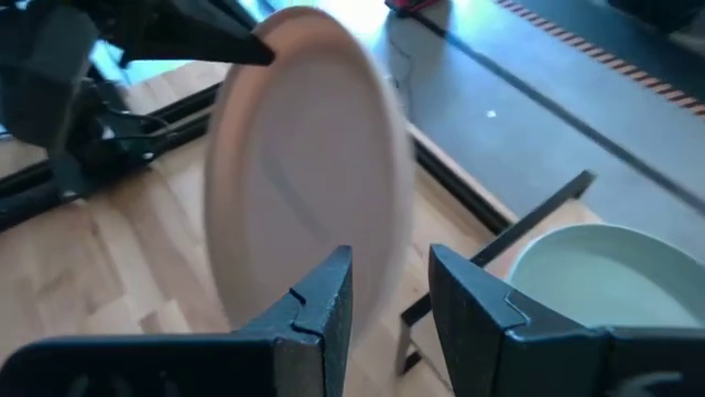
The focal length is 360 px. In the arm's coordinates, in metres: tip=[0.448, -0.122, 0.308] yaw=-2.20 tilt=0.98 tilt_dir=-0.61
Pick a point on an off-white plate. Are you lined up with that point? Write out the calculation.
Off-white plate: pixel (310, 165)
Spot straight below the gripper: (387, 309)
Offset right in the image ≈ -0.038 m
Offset up in the image ≈ 0.079 m
Image right, in the arm's axes = (cos(yaw), sin(yaw)) = (cos(-2.20), sin(-2.20)) = (-0.589, -0.808)
Image up, in the arm's axes = (-sin(yaw), cos(yaw)) = (0.808, -0.589)
Move = offset right * image right + offset up * image up = -0.038 * (-0.589, -0.808) + 0.079 * (0.808, -0.589) = (0.086, -0.016) m
Target = tip + move = (0.448, -0.122) + (0.086, -0.016) = (0.534, -0.138) m
Distance to move = sqrt(0.086^2 + (-0.016)^2) = 0.087 m
Lined up (within 0.02 m)? 0.087 >= 0.02, so no
